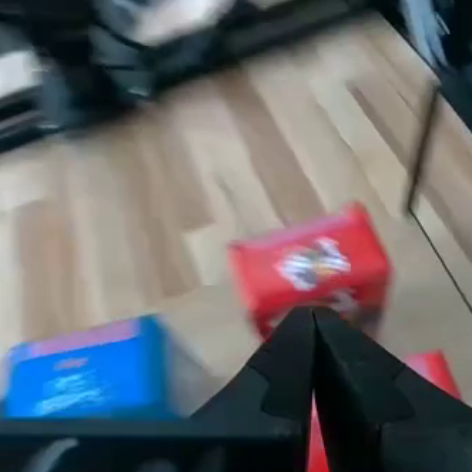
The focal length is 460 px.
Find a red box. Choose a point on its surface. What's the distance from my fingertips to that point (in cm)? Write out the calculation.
Where the fingertips would meet: pixel (316, 330), depth ≈ 11.0 cm
Red box: pixel (317, 264), depth ≈ 21.4 cm
Forward = object depth - fingertip depth = 21.4 - 11.0 = 10.4 cm
Right of the fingertips ≈ 1.0 cm
Down from the fingertips ≈ -1.2 cm
Straight-line distance = sqrt(forward^2 + right^2 + down^2) = sqrt(10.4^2 + 1.0^2 + (-1.2)^2) = 10.5 cm
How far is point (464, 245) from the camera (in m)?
0.397
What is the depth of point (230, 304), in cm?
34.9
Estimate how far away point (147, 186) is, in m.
0.476
